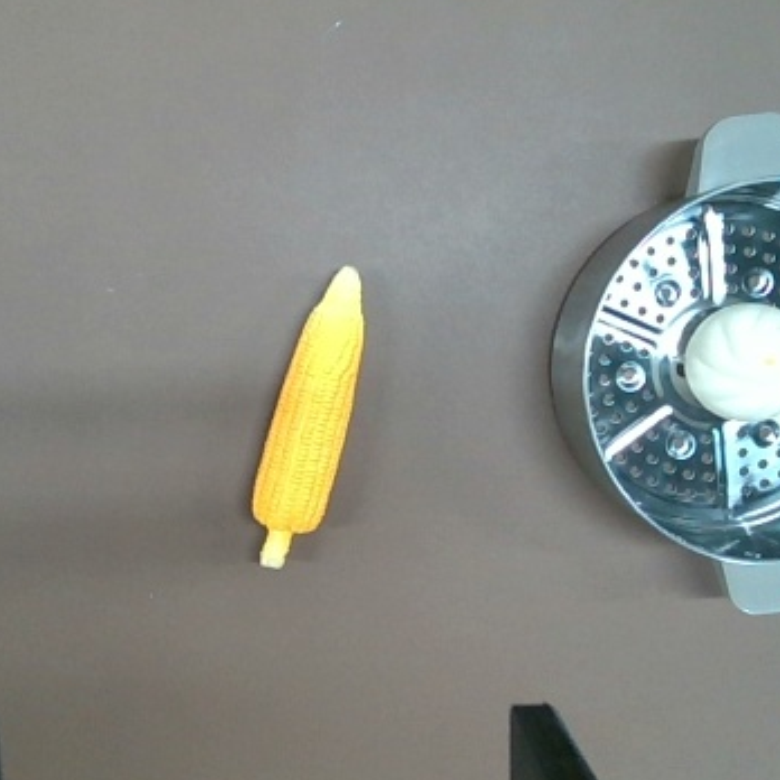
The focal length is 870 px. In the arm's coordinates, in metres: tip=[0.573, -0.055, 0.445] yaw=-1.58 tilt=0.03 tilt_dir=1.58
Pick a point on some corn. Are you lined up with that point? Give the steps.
Corn: pixel (296, 467)
Going straight down, the gripper lands at: (312, 423)
Offset right in the image ≈ -0.011 m
Offset up in the image ≈ -0.030 m
Image right, in the arm's axes = (cos(yaw), sin(yaw)) = (cos(-1.58), sin(-1.58)) = (-0.009, -1.000)
Image up, in the arm's axes = (-sin(yaw), cos(yaw)) = (1.000, -0.009)
Move = offset right × image right + offset up × image up = -0.011 × (-0.009, -1.000) + (-0.030) × (1.000, -0.009) = (-0.030, 0.011) m
New position = tip + move = (0.573, -0.055) + (-0.030, 0.011) = (0.543, -0.044) m
Length of the move = √((-0.030)² + 0.011²) = 0.032 m
Lined up (within 0.02 m)? 0.032 ≥ 0.02, so no
